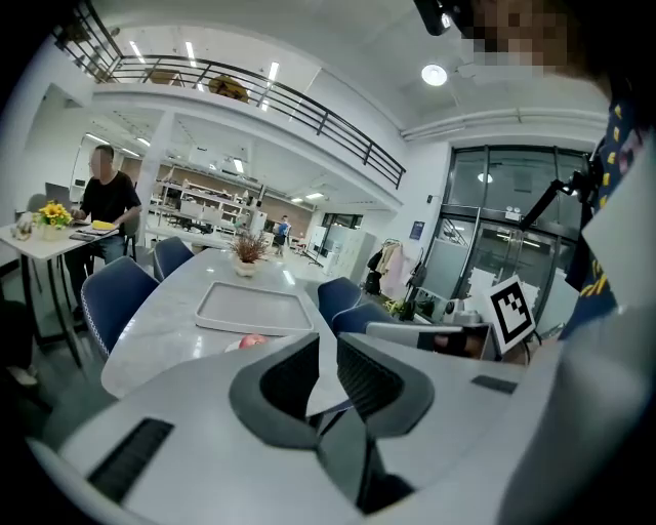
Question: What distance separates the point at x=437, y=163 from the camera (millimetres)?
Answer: Somewhere near 2990 millimetres.

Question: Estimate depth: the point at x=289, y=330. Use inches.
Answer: About 19 inches.

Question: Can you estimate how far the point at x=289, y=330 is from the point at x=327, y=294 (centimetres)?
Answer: ~69 centimetres

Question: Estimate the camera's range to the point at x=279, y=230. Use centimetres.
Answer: About 564 centimetres.

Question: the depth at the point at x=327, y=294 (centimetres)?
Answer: I'd say 115 centimetres.

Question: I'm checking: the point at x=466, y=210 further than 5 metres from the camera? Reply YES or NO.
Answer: NO

